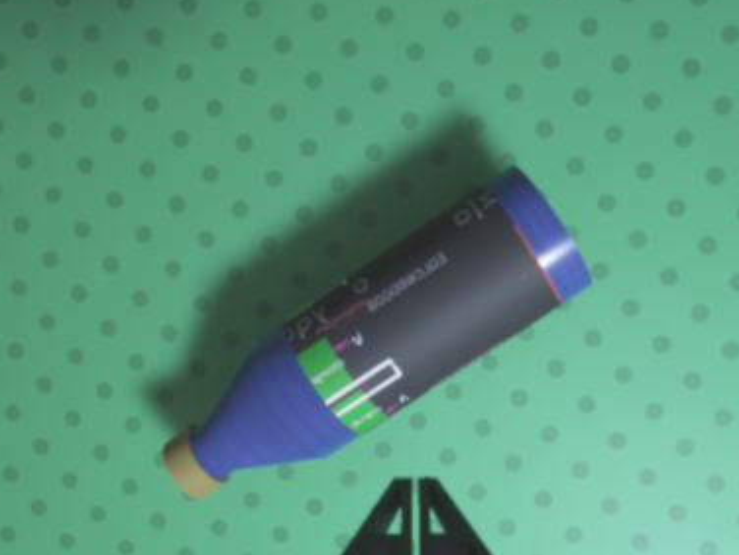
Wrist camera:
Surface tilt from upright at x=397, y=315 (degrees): 83
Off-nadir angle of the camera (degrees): 8
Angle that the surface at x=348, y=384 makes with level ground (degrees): 16
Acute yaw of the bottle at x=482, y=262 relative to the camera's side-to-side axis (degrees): 34
